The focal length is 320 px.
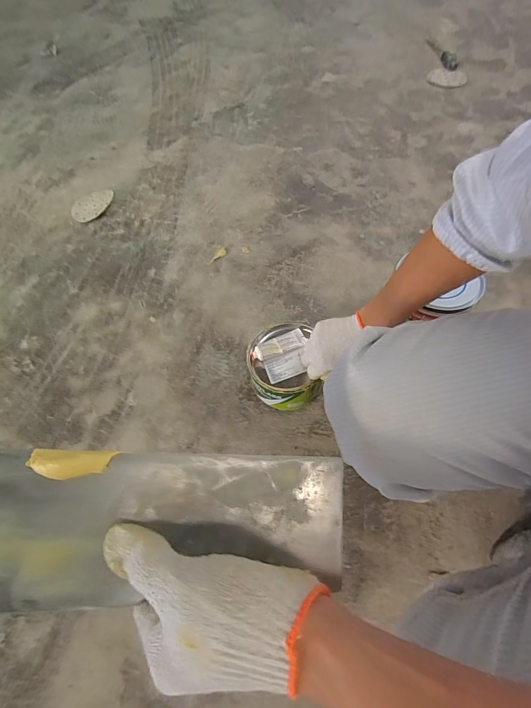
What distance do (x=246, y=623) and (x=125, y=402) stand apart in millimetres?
597

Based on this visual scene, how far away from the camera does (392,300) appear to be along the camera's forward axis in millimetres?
431

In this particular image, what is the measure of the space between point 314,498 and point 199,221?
0.891 metres

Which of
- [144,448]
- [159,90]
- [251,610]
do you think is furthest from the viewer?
[159,90]

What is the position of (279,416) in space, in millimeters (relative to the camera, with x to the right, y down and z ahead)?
(29, 128, 647)

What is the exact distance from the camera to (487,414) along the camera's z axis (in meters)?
0.263

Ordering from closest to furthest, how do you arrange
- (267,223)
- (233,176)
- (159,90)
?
1. (267,223)
2. (233,176)
3. (159,90)

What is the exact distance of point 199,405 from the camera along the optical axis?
0.670m

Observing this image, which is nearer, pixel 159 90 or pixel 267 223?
pixel 267 223

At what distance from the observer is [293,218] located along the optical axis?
91.6 centimetres

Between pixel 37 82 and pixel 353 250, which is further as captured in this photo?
pixel 37 82

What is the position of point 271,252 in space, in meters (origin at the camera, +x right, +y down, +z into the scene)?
(0.017, -0.278, 0.864)

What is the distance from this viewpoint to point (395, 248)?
83.7 cm

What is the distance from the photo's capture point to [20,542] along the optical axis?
203 mm

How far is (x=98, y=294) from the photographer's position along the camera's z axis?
0.828 metres

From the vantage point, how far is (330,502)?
0.248 metres

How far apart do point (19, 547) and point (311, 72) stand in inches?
69.14

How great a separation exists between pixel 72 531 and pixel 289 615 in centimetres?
14.8

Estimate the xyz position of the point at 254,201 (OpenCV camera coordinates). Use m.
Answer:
(-0.033, -0.463, 0.964)

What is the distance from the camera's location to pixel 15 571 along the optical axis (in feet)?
0.653

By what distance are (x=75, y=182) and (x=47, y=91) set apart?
28.38 inches

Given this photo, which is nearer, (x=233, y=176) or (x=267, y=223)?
(x=267, y=223)

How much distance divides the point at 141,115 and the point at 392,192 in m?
1.015
